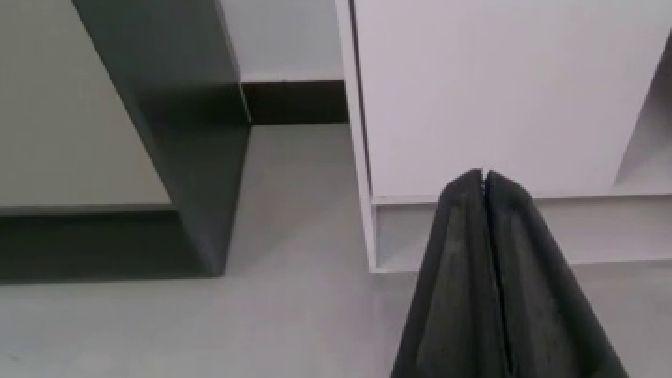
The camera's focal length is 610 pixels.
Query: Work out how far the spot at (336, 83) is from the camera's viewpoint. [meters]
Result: About 0.784 m from the camera.
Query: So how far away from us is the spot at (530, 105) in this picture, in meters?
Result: 0.465 m.
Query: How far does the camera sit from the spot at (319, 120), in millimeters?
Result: Depth: 825 mm.
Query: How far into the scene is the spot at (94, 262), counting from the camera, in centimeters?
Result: Looks like 67.4 cm.
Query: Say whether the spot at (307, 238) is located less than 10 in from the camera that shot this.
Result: no
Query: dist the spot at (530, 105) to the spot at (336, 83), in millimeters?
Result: It's about 358 mm.
